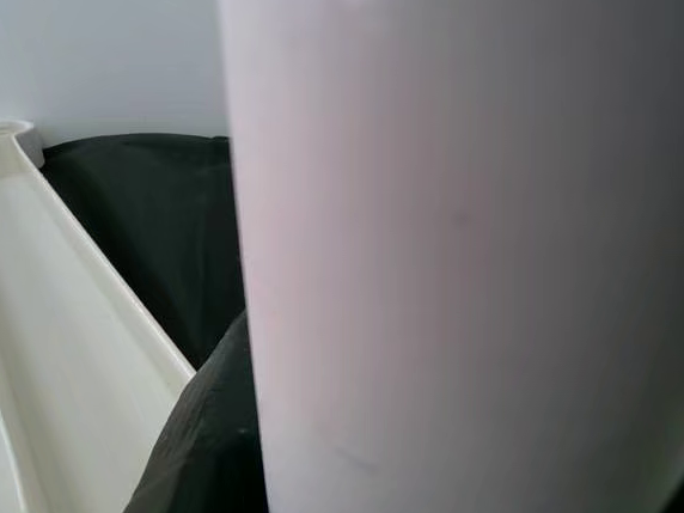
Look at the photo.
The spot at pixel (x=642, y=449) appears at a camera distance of sixty-one millimetres.
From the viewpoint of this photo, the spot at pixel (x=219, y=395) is sixty-nine millimetres away.
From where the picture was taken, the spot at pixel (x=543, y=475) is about sixty millimetres away.
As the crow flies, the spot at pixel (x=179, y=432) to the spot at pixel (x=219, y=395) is seven millimetres.
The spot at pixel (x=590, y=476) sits sixty-one millimetres from the camera.
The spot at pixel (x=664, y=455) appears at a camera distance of sixty-three millimetres.
